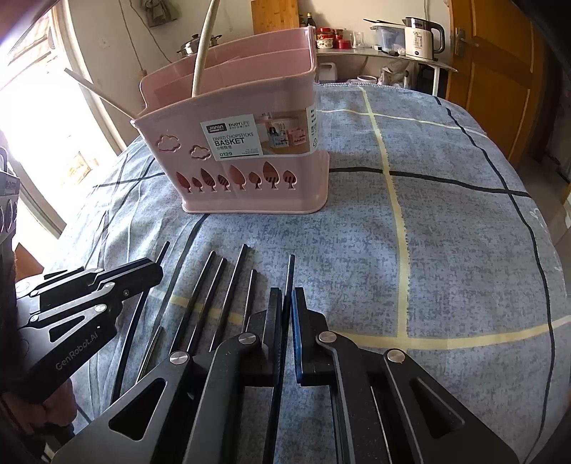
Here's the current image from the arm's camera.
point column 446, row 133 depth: 8.9 inches.
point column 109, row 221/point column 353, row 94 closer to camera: Point column 109, row 221.
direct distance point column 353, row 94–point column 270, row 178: 12.1 inches.
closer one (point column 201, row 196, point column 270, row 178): Point column 270, row 178.
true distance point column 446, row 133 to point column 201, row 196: 13.2 inches.
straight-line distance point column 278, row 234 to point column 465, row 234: 6.1 inches.
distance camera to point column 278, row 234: 6.6 inches.
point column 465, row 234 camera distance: 5.3 inches.
